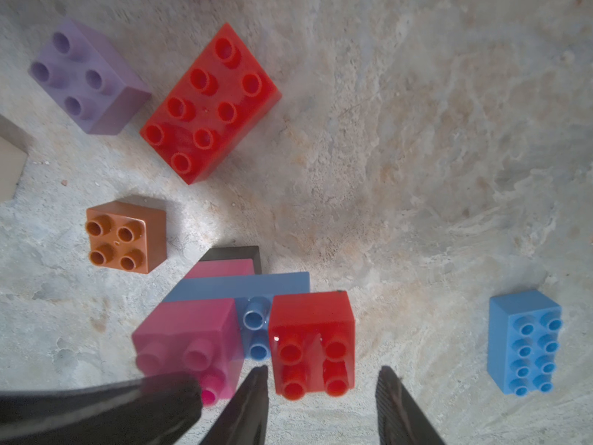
Q1. Width across the small red square lego brick at x=312, y=322, please. No need to be exact.
A1. About 3 cm, judging by the image.

Q2. Where along the depth axis is the blue brick at x=524, y=316, counting from the camera? No need to be exact.
A2. Approximately 16 cm.

Q3. What would the blue brick at x=524, y=316 measure tip to tip? No need to be exact.
A3. close to 7 cm

